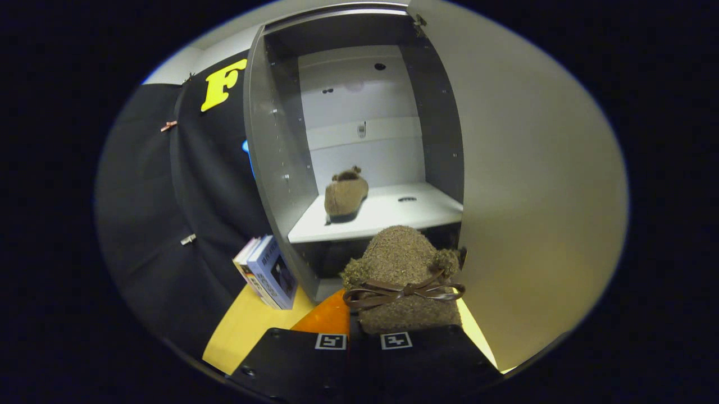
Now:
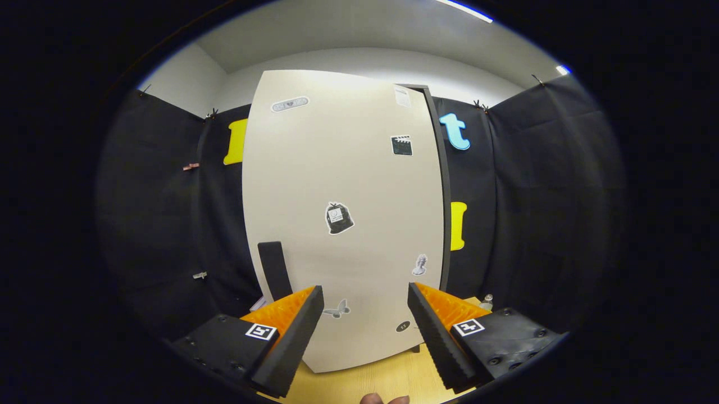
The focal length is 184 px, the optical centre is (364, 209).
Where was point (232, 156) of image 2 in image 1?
[210, 103]
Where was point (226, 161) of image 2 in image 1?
[203, 108]
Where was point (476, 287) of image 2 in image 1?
hidden
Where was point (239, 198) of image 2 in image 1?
[218, 140]
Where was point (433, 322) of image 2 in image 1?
on the gripper
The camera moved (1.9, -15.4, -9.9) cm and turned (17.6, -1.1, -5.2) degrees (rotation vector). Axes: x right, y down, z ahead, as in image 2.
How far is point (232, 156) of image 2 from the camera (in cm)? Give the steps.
In image 1: (210, 103)
Lens distortion: too large to triangulate
Depth by eye ≈ 74.8 cm
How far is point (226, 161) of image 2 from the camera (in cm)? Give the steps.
In image 1: (203, 108)
Lens distortion: too large to triangulate
Depth by eye ≈ 74.3 cm
